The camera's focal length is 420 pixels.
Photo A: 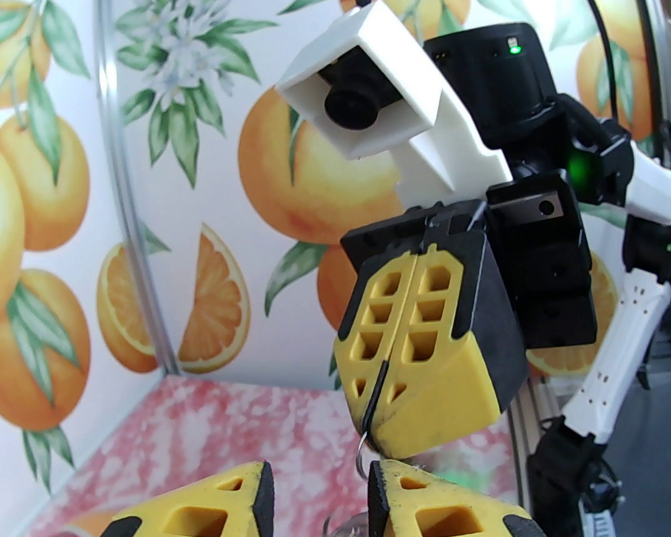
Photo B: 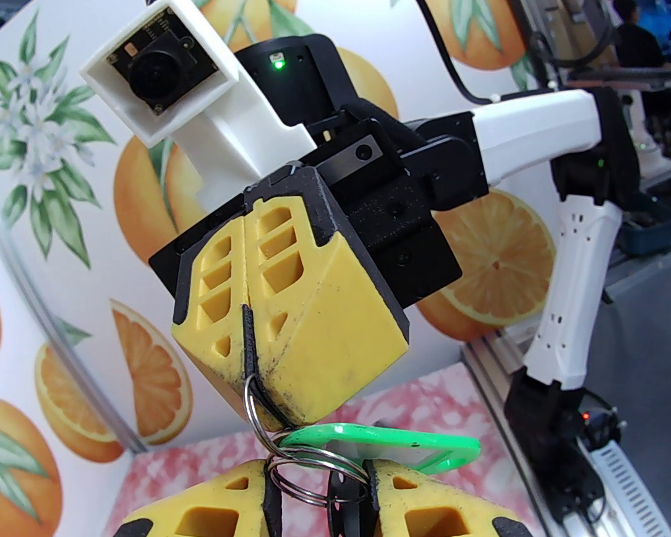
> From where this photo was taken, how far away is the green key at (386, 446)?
Approximately 8.4 cm.
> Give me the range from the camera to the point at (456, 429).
Approximately 56.2 cm.
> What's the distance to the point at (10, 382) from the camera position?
Approximately 53.2 cm.
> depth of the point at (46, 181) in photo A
Approximately 56.4 cm.
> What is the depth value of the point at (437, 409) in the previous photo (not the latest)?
Approximately 10.8 cm.
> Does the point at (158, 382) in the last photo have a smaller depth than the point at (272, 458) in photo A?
No.
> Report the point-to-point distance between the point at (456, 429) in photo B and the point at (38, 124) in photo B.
Approximately 85.0 cm.
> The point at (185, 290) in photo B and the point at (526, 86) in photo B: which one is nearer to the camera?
The point at (185, 290) in photo B.
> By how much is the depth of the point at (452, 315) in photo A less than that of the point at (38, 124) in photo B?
43.5 cm.
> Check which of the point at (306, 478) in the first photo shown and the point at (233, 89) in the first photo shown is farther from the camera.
The point at (233, 89) in the first photo shown.
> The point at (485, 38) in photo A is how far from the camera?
Approximately 17.3 cm.
